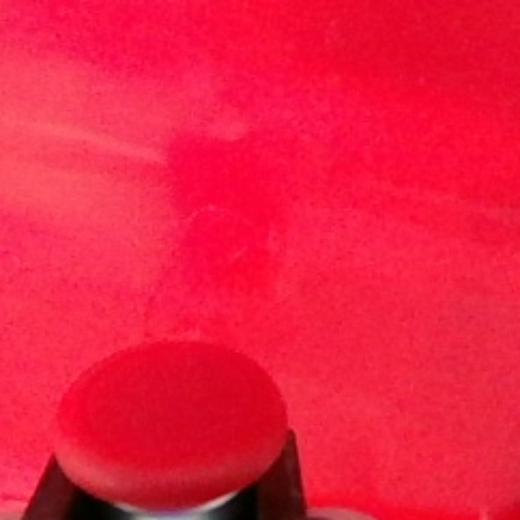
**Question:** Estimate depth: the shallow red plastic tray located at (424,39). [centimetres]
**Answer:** 17.9 centimetres

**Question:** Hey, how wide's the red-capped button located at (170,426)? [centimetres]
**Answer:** 3.8 centimetres

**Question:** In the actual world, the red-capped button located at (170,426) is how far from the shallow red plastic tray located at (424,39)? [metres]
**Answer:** 0.098 metres

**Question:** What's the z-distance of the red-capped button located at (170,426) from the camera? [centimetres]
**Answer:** 13.7 centimetres

